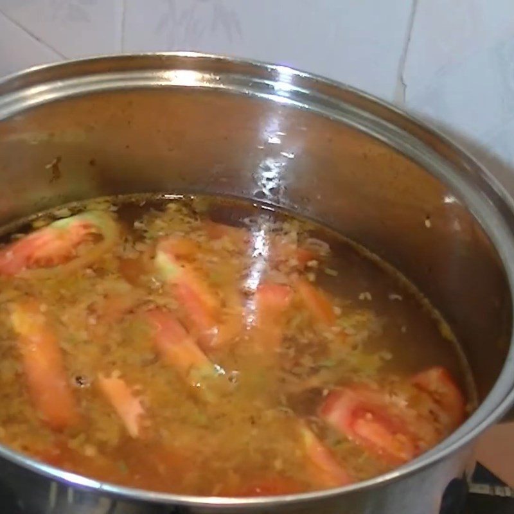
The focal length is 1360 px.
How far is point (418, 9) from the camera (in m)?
0.639
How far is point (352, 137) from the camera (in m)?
0.671
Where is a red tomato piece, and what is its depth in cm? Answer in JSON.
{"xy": [443, 394], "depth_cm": 63.2}
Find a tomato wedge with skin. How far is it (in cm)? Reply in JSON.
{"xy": [369, 424], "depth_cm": 60.4}
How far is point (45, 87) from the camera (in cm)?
65.3
